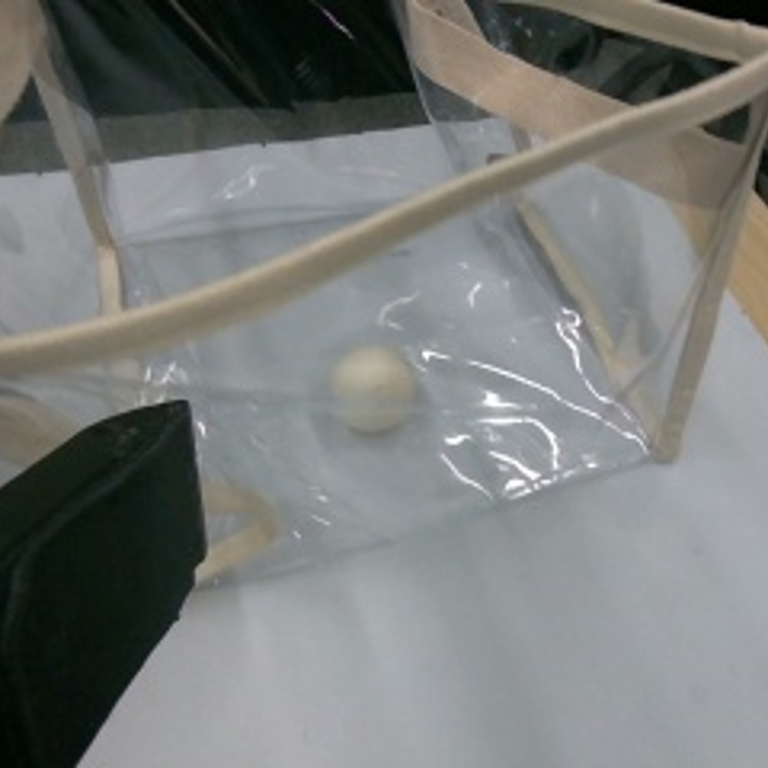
To pick up the white ball, how wide is it across?
about 4.0 centimeters
What's the depth to the white ball?
about 35.0 centimeters
